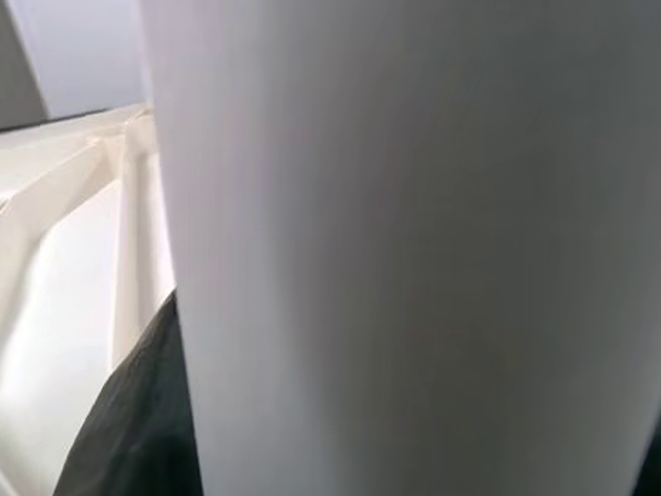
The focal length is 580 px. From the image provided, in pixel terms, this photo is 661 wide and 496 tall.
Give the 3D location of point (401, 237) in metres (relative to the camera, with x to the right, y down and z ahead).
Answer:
(0.006, -0.001, 0.050)

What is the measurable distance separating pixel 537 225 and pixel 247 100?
27 millimetres

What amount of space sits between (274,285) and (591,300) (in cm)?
3.0

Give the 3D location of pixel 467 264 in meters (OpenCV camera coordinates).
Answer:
(0.012, 0.001, 0.050)

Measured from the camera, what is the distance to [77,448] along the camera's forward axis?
0.201 ft

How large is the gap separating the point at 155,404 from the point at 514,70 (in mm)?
48

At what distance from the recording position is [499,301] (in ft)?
0.17

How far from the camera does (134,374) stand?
6.5 cm

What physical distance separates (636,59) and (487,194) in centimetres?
1.6

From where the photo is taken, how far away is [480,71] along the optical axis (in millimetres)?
44

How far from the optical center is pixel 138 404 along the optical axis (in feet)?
0.20

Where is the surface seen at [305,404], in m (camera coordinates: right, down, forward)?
(-0.003, 0.015, 0.058)

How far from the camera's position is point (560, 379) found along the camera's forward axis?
0.187 feet

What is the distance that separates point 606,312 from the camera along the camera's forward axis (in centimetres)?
5.5

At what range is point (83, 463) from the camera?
5.9cm

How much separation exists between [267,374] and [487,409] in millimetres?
22

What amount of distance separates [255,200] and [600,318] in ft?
0.11

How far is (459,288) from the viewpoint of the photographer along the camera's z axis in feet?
0.17
